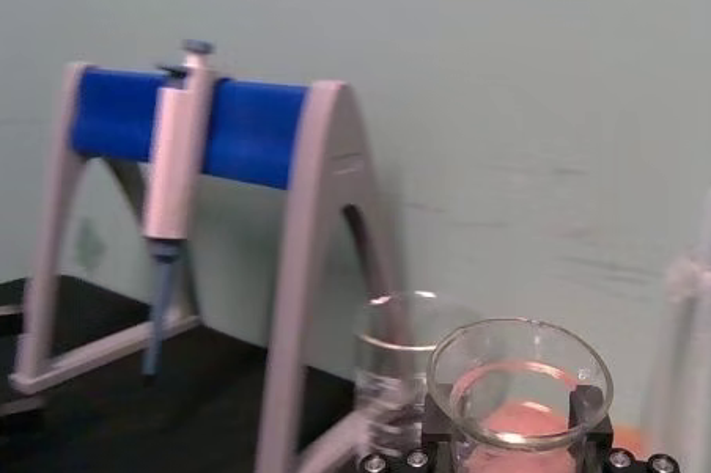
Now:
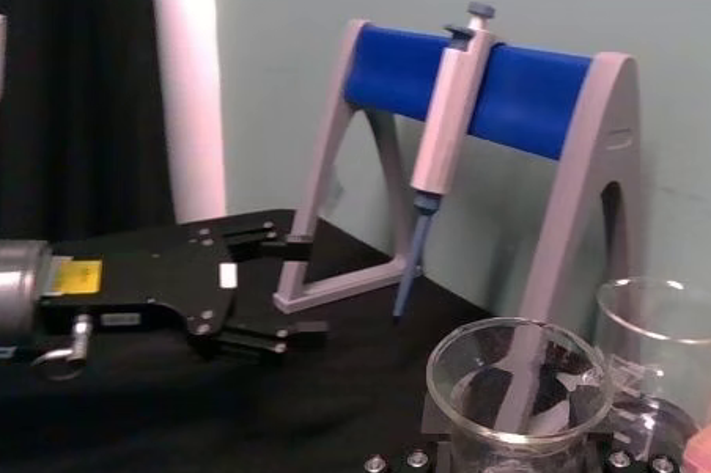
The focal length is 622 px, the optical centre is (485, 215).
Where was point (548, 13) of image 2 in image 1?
[283, 45]
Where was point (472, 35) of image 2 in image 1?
[190, 72]
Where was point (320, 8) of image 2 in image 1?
[46, 51]
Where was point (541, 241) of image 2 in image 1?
[282, 272]
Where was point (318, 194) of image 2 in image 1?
[52, 256]
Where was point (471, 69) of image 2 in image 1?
[193, 107]
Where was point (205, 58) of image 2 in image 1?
out of view
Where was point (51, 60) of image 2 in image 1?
out of view
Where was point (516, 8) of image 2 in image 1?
[252, 42]
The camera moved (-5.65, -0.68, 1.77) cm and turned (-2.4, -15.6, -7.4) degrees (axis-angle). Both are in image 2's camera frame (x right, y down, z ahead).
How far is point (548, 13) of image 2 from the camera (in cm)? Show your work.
Match in image 1: (283, 45)
Lens distortion: small
Without the rotation = (283, 45) rotated by (2.4, 15.6, 7.4) degrees = (481, 12)
Shift in x = 481 − 548 = -67 px
Pixels from centre = 481 − 485 = -4 px
Depth = (focal length × move right − pixels from centre × move ahead) / shift = (622 × (-5.65) − (-4) × 1.77) / (-67) = (-3514.3 − (-7.08)) / (-67) = -3507.22 / (-67) = 52.3 cm
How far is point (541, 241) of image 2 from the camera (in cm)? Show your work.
Match in image 1: (282, 272)
Lens distortion: small
Without the rotation = (282, 272) rotated by (2.4, 15.6, 7.4) degrees = (454, 229)
Shift in x = 454 − 541 = -87 px
Pixels from centre = 454 − 485 = -31 px
Depth = (focal length × move right − pixels from centre × move ahead) / shift = (622 × (-5.65) − (-31) × 1.77) / (-87) = (-3514.3 − (-54.87)) / (-87) = -3459.43 / (-87) = 39.8 cm
